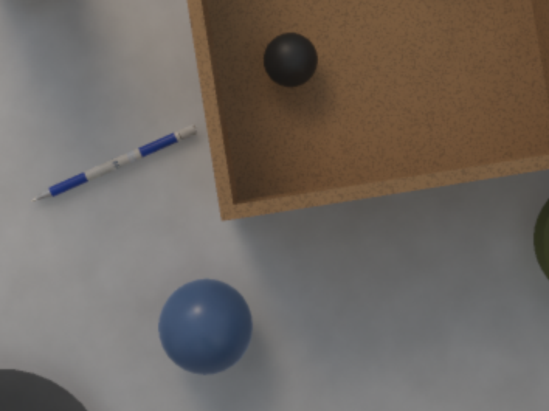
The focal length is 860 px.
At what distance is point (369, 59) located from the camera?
643 mm

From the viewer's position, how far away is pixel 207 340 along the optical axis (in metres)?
0.583

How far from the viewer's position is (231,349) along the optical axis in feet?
1.943

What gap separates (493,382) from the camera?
0.654 meters

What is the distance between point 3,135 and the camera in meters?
0.643

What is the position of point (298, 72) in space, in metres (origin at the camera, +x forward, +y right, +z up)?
(0.607, 0.017, 0.095)

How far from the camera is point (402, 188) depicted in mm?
529

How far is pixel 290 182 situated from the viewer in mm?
645

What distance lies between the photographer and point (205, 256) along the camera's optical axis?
0.648 meters

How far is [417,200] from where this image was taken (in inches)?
25.57
